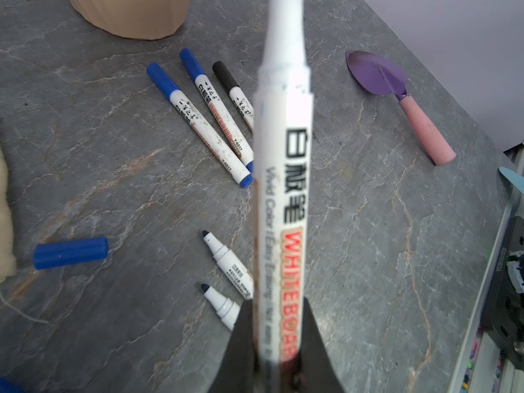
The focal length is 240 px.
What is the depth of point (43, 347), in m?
0.130
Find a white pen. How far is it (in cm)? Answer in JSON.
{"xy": [282, 118], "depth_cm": 4.8}
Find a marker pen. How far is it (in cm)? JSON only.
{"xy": [158, 76], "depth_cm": 21.5}
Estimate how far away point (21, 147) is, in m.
0.164
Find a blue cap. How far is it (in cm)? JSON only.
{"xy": [65, 253], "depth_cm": 14.0}
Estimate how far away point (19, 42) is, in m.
0.193
